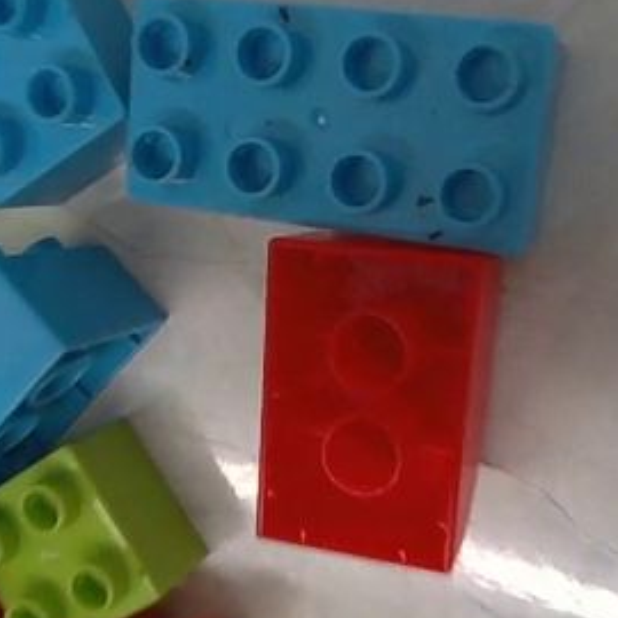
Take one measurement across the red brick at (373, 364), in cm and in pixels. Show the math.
Real size ≈ 4.8 cm
Edges: (353, 556), (387, 242)
Size in pixels = √((387 − 353)² + (556 − 242)²) = 316 px
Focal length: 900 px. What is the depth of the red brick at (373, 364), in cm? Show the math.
Depth = focal length × real size ÷ size in pixels = 900 × 4.8 ÷ 316 = 13.7 cm
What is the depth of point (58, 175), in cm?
15.1
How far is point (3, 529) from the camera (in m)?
0.16
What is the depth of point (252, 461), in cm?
16.6
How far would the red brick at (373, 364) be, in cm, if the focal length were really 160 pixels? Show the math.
Depth = focal length × real size ÷ size in pixels = 160 × 4.8 ÷ 316 = 2.4 cm
